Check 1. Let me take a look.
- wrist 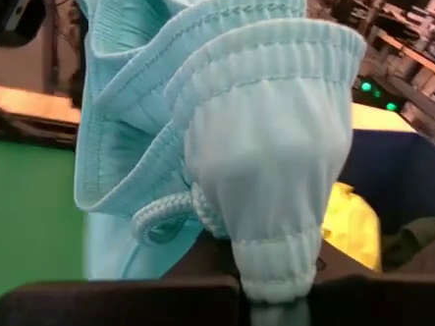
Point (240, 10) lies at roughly 7 centimetres from the camera.
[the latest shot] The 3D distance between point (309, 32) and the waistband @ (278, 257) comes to 5 centimetres.
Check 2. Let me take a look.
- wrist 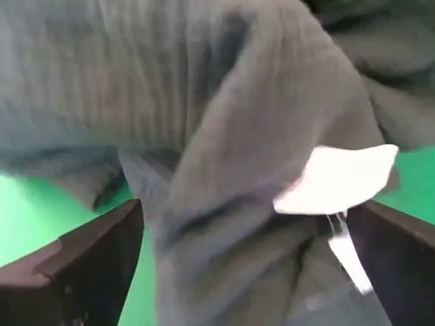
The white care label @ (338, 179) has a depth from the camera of 12 centimetres.
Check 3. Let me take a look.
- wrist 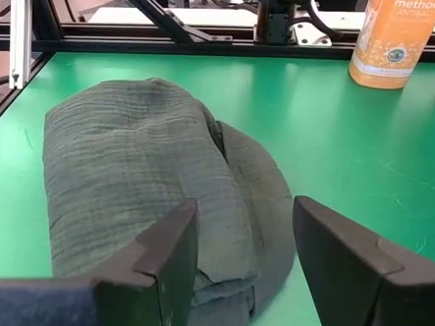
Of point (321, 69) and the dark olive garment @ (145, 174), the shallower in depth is the dark olive garment @ (145, 174).
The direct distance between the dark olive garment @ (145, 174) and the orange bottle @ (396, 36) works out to 35 centimetres.
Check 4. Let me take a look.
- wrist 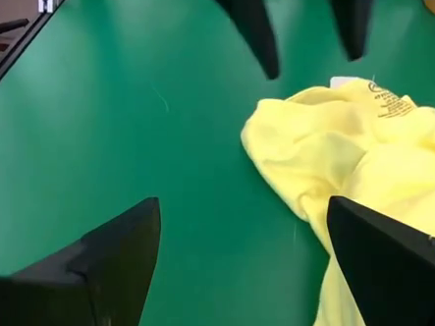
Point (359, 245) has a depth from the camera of 9 centimetres.
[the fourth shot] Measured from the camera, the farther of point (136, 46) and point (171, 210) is point (136, 46).
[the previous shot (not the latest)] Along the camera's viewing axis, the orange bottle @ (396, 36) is 38 centimetres out.
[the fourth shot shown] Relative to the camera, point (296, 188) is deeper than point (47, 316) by 18 centimetres.
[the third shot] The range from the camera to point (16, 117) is 40 centimetres.
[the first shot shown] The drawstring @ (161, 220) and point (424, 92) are 354 centimetres apart.
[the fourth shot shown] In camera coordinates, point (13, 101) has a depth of 30 centimetres.
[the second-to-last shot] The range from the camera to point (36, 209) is 30 centimetres.
